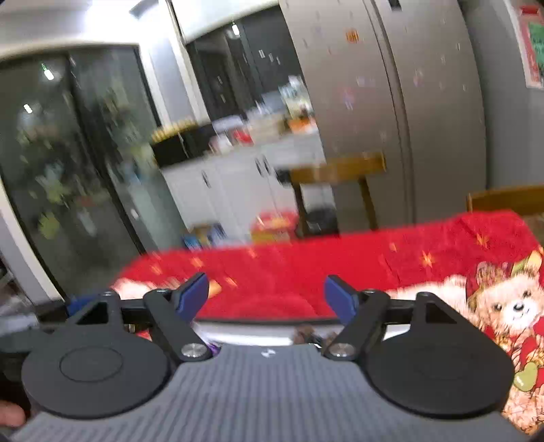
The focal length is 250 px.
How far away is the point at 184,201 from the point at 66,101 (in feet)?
4.334

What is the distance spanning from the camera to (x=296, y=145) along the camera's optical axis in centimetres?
161.1

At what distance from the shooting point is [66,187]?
1278mm

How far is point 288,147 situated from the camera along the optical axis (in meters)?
1.632

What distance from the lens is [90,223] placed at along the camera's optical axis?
4.768 ft

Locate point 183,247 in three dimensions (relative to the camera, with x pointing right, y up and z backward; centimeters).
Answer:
(-79.2, -28.5, -224.2)

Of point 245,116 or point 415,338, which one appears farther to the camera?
point 245,116

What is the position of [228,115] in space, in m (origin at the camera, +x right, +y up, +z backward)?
(-0.363, 0.895, -2.108)

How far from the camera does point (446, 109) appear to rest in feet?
3.031

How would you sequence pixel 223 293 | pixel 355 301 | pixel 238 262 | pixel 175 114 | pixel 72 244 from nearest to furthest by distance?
pixel 355 301, pixel 223 293, pixel 238 262, pixel 72 244, pixel 175 114

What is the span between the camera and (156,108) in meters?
2.091

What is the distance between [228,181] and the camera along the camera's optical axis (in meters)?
1.861

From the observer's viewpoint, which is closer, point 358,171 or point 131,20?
point 358,171

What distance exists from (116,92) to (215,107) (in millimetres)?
916

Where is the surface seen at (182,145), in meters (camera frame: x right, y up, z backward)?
(-0.665, 0.544, -1.823)

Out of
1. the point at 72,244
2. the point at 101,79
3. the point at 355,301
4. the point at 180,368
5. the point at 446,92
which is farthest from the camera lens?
the point at 101,79

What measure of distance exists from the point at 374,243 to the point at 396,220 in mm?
972

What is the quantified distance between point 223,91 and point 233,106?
0.169 meters

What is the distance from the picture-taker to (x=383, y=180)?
3.932 ft

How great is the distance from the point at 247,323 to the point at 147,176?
2.043 m

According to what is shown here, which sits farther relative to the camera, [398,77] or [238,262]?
[398,77]

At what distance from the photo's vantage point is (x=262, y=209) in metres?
1.893

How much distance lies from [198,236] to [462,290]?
194.5 cm
